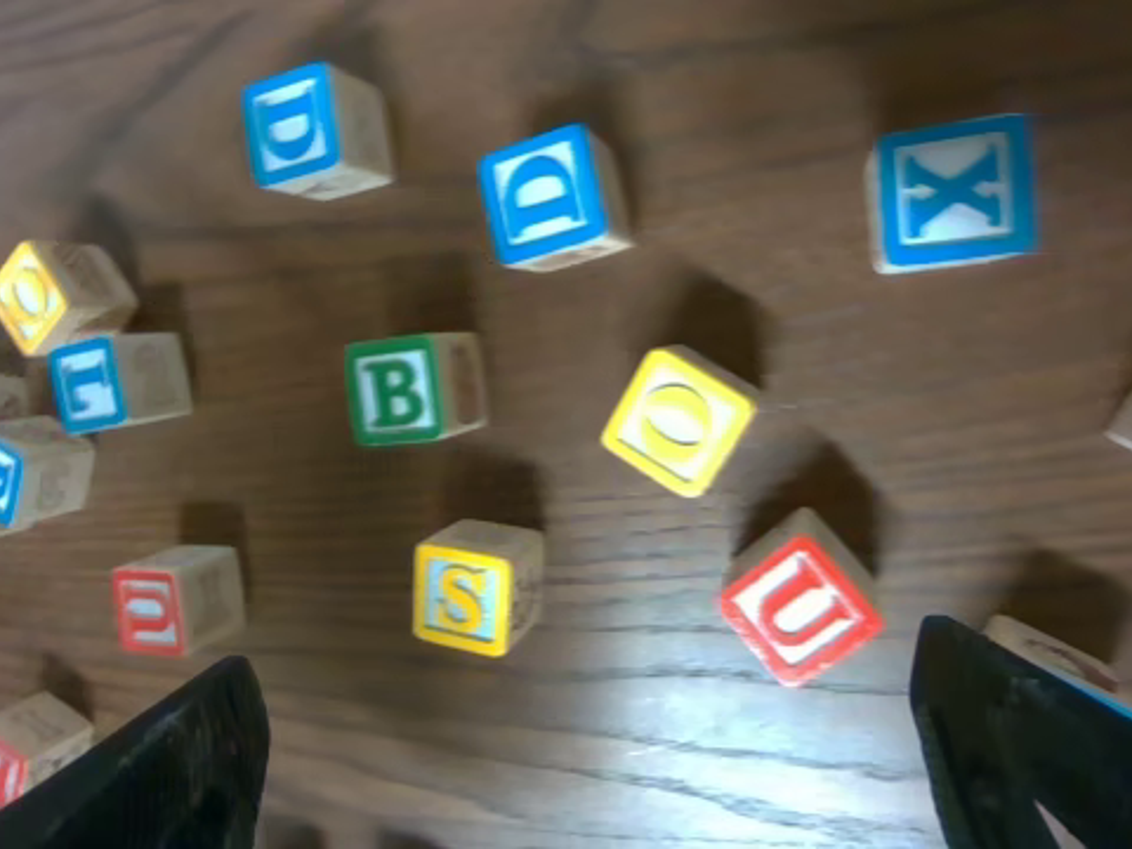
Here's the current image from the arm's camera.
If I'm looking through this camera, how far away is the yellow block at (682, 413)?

Its depth is about 19.4 cm.

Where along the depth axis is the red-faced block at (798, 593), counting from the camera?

The camera is 19.0 cm from the red-faced block at (798, 593).

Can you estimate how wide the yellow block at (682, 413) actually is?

roughly 3.0 cm

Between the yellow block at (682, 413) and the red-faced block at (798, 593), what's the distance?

5.3 cm or so.

